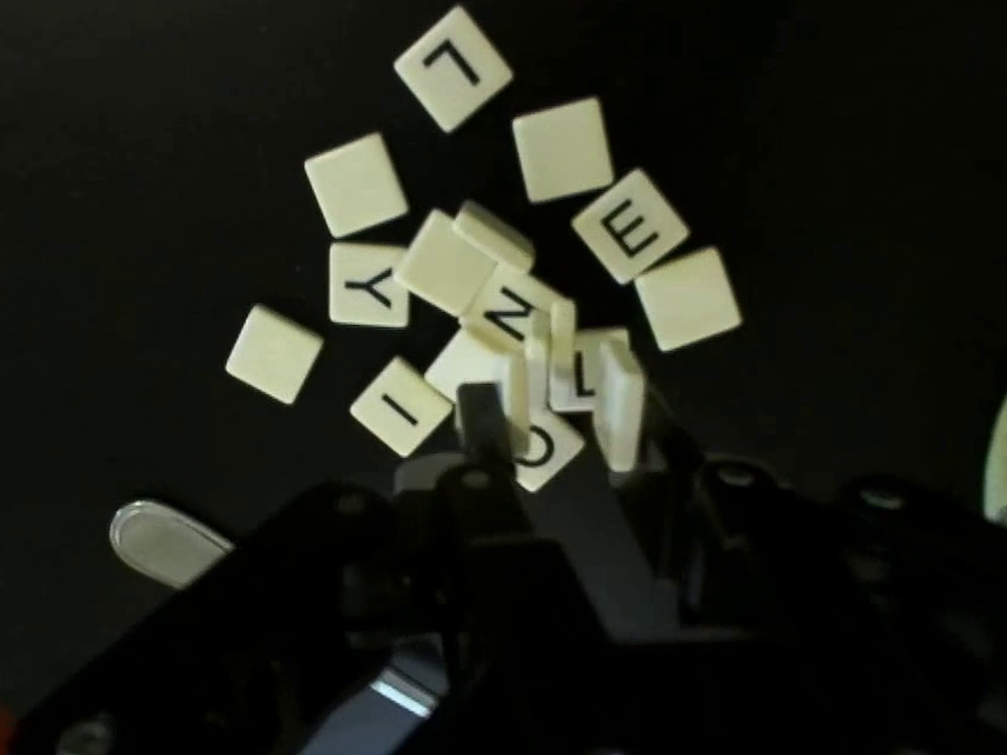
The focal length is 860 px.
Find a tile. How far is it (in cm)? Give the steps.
Position in the image: (454, 70)
Edge pixels: (424, 34), (482, 105)
Span in the image = sqrt((482 - 424)^2 + (105 - 34)^2) = 92 px
Physical span ≈ 1.9 cm
Depth = focal length * physical span / span in the image = 860 * 1.9 / 92 = 17.8 cm
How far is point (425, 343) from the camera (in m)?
0.20
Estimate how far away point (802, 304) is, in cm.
19.1
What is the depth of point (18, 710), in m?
0.26
